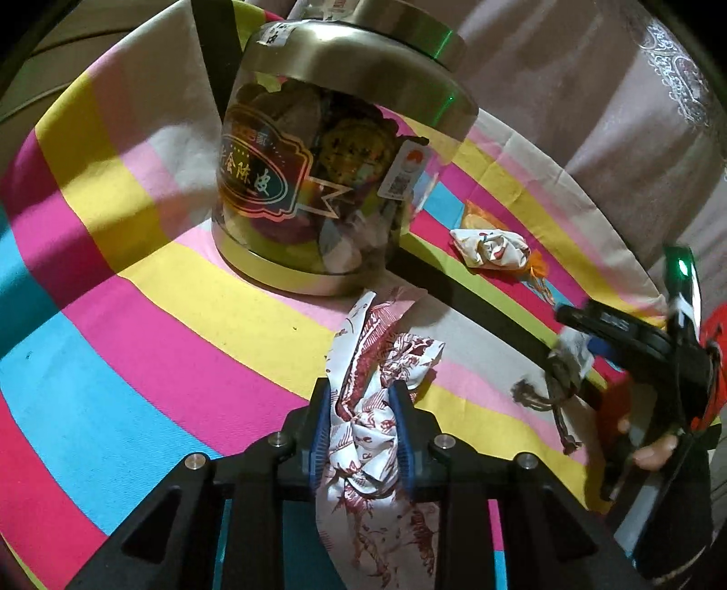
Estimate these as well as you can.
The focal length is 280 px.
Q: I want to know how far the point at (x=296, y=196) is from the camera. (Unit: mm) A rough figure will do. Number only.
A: 116
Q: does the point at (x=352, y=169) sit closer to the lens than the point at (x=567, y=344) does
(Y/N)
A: Y.
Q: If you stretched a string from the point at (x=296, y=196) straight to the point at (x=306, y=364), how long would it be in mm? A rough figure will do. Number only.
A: 80
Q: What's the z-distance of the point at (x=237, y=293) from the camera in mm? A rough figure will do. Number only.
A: 148
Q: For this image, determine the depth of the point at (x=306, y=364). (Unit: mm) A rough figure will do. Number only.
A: 138
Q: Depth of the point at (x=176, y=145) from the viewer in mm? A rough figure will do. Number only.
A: 137
